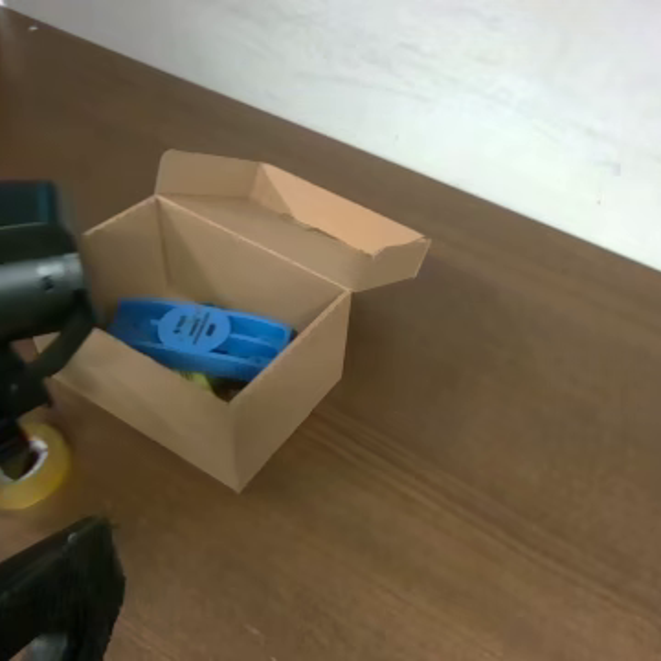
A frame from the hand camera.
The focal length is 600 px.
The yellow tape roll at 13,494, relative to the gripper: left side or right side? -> Left.
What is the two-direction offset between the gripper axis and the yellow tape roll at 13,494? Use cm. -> Left by 25.8 centimeters; down by 18.6 centimeters.
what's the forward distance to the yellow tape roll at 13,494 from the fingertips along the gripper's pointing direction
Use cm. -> 22.9 centimeters.
